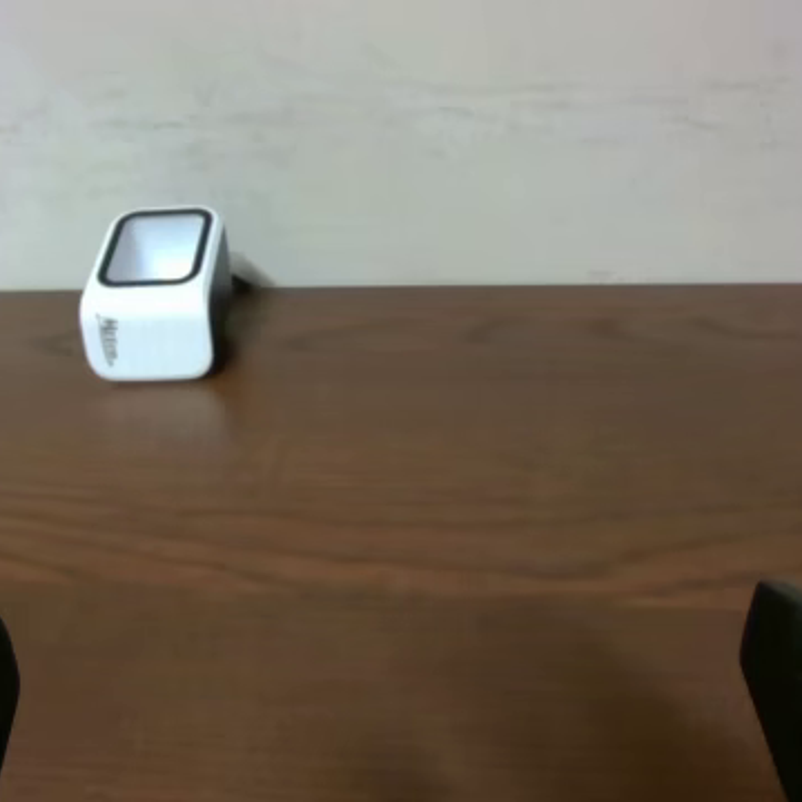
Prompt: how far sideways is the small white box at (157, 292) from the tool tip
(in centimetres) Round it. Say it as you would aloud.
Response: Thirteen centimetres to the left.

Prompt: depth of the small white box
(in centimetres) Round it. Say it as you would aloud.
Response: Forty-six centimetres.

